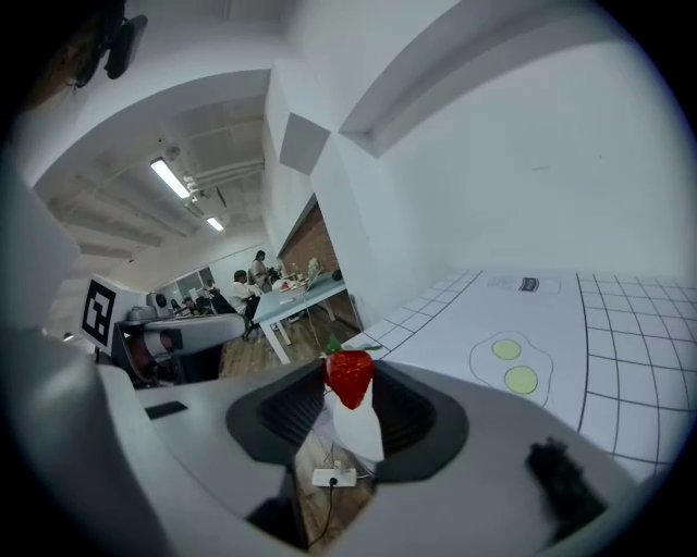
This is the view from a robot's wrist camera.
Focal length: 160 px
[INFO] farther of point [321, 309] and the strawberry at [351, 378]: point [321, 309]
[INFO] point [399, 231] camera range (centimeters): 75.0
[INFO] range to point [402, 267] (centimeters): 76.6
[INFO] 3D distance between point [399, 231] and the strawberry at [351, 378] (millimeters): 752
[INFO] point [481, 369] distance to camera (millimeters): 183
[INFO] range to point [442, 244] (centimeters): 59.5
